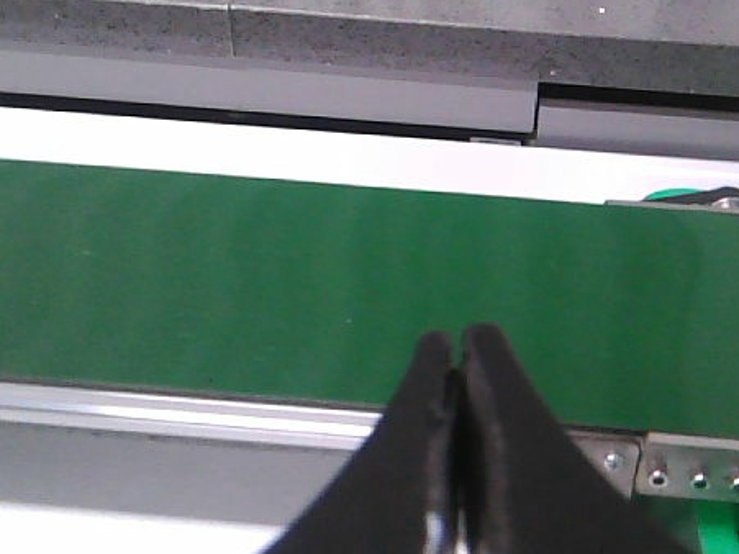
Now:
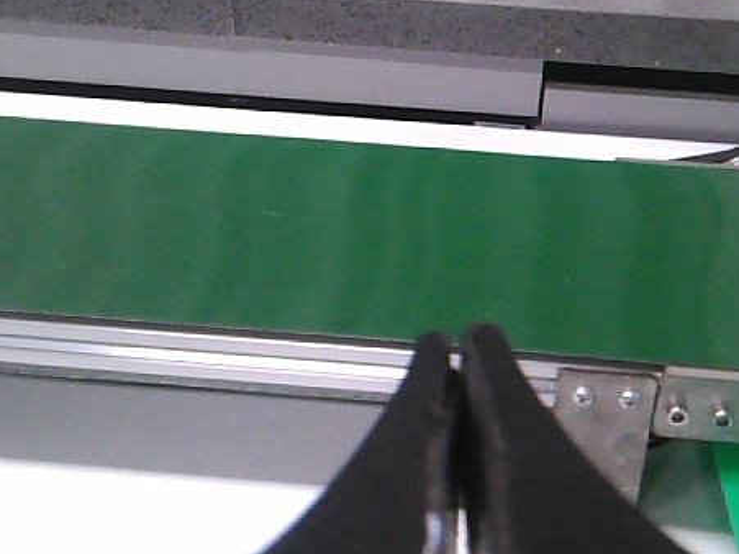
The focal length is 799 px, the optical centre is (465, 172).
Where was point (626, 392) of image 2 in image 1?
[610, 455]
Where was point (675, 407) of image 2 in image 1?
[656, 471]
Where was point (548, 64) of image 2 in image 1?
[542, 85]
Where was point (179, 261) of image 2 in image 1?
[185, 320]
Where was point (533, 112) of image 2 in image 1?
[528, 128]
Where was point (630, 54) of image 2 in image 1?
[623, 75]
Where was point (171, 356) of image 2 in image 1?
[179, 418]
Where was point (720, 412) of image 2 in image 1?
[698, 475]
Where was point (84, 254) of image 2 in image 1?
[94, 313]
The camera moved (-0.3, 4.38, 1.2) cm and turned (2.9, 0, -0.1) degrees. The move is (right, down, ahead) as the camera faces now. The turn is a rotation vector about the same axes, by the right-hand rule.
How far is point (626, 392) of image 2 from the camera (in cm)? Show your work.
In image 1: (610, 455)
Lens distortion: small
Without the rotation = (610, 455) rotated by (-2.9, 0, 0.1) degrees = (612, 502)
Disparity in y = 502 − 392 = 110 px
Pixels from centre = 502 − 172 = 330 px
Depth = (focal length × move down − pixels from centre × move ahead) ÷ disparity = (799 × 4.38 − 330 × 1.2) ÷ 110 = (3499.62 − 396) ÷ 110 = 3103.62 ÷ 110 = 28.2 cm
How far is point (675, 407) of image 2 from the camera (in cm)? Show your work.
In image 1: (656, 471)
Lens distortion: small
Without the rotation = (656, 471) rotated by (-2.9, 0, 0.1) degrees = (659, 518)
Disparity in y = 518 − 407 = 111 px
Pixels from centre = 518 − 172 = 346 px
Depth = (focal length × move down − pixels from centre × move ahead) ÷ disparity = (799 × 4.38 − 346 × 1.2) ÷ 111 = (3499.62 − 415.2) ÷ 111 = 3084.42 ÷ 111 = 27.8 cm
